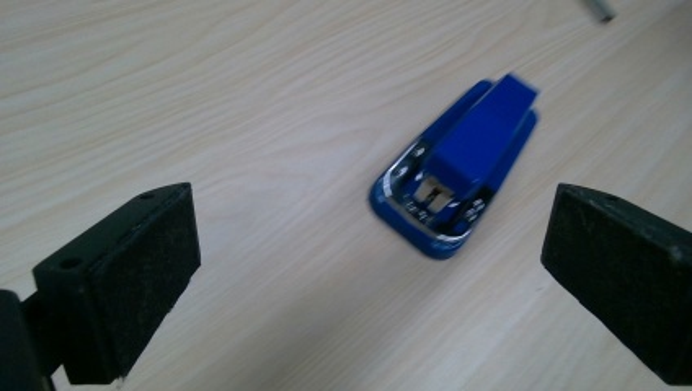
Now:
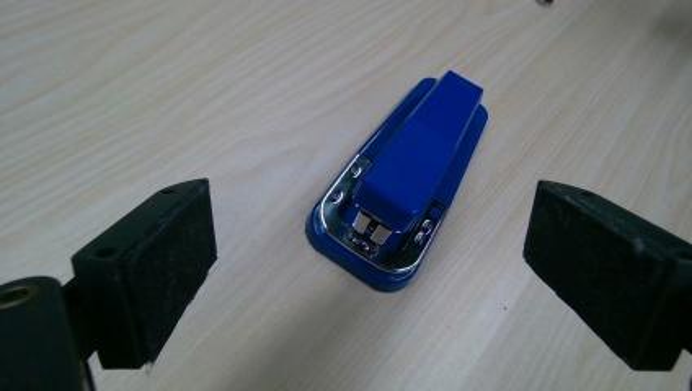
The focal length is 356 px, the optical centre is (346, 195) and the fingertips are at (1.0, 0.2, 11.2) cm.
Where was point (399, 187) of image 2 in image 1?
[465, 159]
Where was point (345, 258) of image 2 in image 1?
[402, 223]
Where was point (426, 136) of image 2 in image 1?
[489, 121]
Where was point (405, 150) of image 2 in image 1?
[470, 131]
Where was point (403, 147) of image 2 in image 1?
[469, 128]
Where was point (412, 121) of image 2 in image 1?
[474, 111]
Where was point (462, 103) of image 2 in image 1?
[518, 103]
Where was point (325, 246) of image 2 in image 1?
[385, 212]
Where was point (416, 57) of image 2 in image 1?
[475, 61]
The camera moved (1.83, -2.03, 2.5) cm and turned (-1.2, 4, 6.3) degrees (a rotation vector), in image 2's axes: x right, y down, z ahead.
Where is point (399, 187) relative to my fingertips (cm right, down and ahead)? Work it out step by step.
Match in image 1: (465, 159)
Lens distortion: small
Without the rotation = (465, 159) rotated by (1.2, -4, -6.3) degrees = (433, 141)
Shift in y = 141 - 187 = -46 px
Pixels from centre = 141 - 195 = -54 px
Depth = (focal length * move down - pixels from centre * move ahead) / shift = (356 * (-2.03) - (-54) * 2.5) / (-46) = (-722.68 - (-135)) / (-46) = -587.68 / (-46) = 12.8 cm
Right of the camera = (x - centre x) * depth / focal length = (399 - 346) * 12.8 / 356 = 1.9 cm
Down from the camera = (y - centre y) * depth / focal length = (187 - 195) * 12.8 / 356 = -0.3 cm
Offset = (right, down, depth) - fingertips = (1.9, -0.3, 12.8) - (1.0, 0.2, 11.2) = (0.9, -0.5, 1.6) cm
Would closing now pinch that exact spot? no
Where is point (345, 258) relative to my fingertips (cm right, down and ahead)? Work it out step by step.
Match in image 1: (402, 223)
Lens distortion: small
Without the rotation = (402, 223) rotated by (1.2, -4, -6.3) degrees = (379, 210)
Shift in y = 210 - 258 = -48 px
Pixels from centre = 210 - 195 = 15 px
Depth = (focal length * move down - pixels from centre * move ahead) / shift = (356 * (-2.03) - 15 * 2.5) / (-48) = (-722.68 - 37.5) / (-48) = -760.18 / (-48) = 15.8 cm
Right of the camera = (x - centre x) * depth / focal length = (345 - 346) * 15.8 / 356 = 0.0 cm
Down from the camera = (y - centre y) * depth / focal length = (258 - 195) * 15.8 / 356 = 2.8 cm
Offset = (right, down, depth) - fingertips = (0.0, 2.8, 15.8) - (1.0, 0.2, 11.2) = (-1.0, 2.6, 4.6) cm
Would closing now pinch that exact spot? no
